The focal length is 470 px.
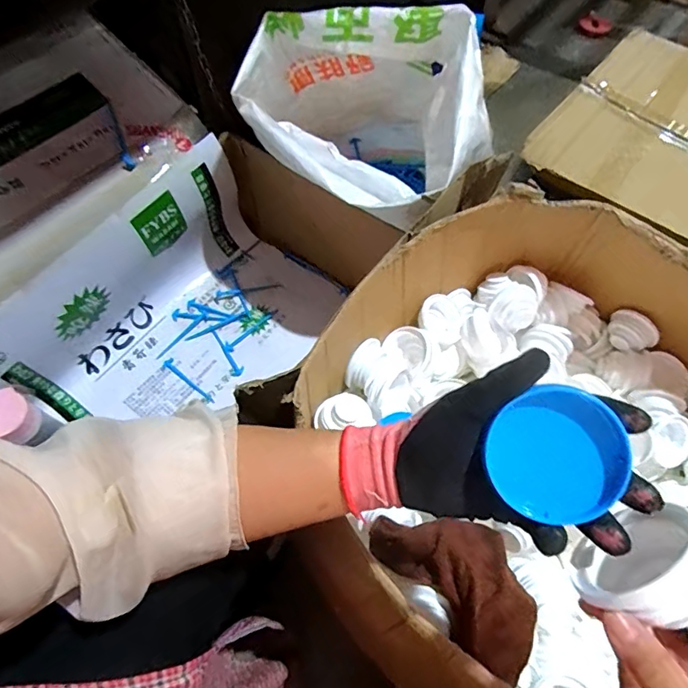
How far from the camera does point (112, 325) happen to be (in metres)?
0.880

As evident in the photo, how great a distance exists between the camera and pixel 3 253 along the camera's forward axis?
67.0 centimetres

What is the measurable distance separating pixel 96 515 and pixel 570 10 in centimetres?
199.5

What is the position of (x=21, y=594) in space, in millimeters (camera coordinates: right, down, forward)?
(-178, 138, 261)

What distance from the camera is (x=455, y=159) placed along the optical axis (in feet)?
2.247

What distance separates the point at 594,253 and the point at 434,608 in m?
0.526

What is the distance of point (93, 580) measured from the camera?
0.987 ft

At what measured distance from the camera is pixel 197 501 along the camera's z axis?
1.032 feet

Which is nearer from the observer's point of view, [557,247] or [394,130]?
[557,247]

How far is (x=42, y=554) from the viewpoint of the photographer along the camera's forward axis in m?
0.269

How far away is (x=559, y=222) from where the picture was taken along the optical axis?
0.654 meters

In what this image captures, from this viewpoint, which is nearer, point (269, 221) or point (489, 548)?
point (489, 548)

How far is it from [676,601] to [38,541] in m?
0.342

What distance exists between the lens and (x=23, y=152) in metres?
0.696

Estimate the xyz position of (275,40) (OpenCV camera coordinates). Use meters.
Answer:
(-0.112, -0.498, 0.777)

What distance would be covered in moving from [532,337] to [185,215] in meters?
0.643

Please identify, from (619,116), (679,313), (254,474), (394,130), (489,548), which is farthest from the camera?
(394,130)

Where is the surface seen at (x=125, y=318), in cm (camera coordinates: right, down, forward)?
(-41.6, -4.8, 90.2)

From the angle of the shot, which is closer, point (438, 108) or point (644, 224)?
point (644, 224)

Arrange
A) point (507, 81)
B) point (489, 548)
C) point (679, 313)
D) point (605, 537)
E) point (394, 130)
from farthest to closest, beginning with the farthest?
point (507, 81), point (394, 130), point (679, 313), point (489, 548), point (605, 537)

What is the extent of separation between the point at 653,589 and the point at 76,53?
98.0 cm

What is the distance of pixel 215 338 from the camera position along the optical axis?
93.5cm

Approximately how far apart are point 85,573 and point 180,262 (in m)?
0.711
